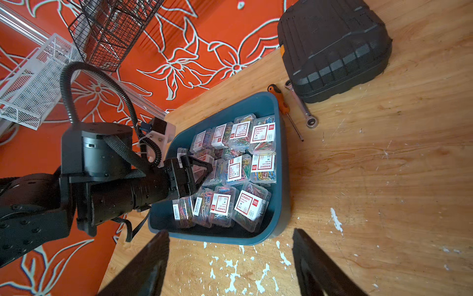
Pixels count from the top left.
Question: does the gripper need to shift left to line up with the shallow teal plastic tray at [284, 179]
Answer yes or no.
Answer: no

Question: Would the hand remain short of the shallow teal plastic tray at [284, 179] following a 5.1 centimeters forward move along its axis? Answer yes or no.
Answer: yes

